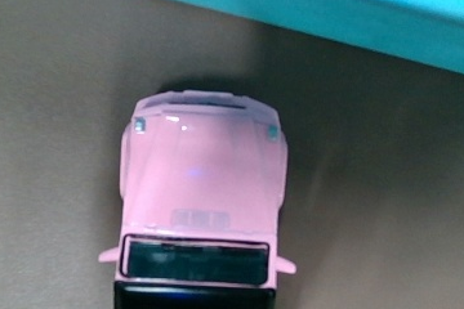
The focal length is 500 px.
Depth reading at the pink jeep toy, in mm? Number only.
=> 145
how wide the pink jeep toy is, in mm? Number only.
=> 49
